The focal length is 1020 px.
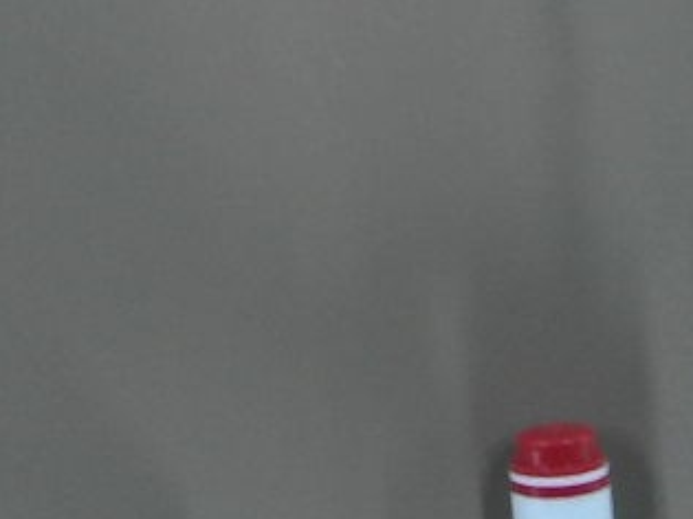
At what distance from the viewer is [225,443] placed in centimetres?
16.8

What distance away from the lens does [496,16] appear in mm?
160

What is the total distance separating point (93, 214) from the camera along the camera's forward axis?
0.168 meters

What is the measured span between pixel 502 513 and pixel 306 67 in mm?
78

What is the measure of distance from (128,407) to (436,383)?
4.9 centimetres

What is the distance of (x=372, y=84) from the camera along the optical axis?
162 mm

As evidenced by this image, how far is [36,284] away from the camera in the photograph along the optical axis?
0.169m

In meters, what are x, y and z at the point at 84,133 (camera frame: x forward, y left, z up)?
(0.167, 0.042, 0.021)

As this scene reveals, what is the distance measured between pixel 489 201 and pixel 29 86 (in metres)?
0.076

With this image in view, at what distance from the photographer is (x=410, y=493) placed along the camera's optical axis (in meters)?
0.166

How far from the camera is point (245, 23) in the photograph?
0.537 feet

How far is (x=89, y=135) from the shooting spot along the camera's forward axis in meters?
0.167

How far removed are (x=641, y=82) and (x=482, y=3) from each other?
28 mm

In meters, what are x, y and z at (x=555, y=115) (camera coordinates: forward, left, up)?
(0.160, -0.033, 0.023)

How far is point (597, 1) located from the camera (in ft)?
0.519

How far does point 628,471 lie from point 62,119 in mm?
106

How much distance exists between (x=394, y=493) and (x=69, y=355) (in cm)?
5.6

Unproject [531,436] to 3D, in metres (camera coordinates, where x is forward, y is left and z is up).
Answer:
(0.160, -0.029, -0.027)
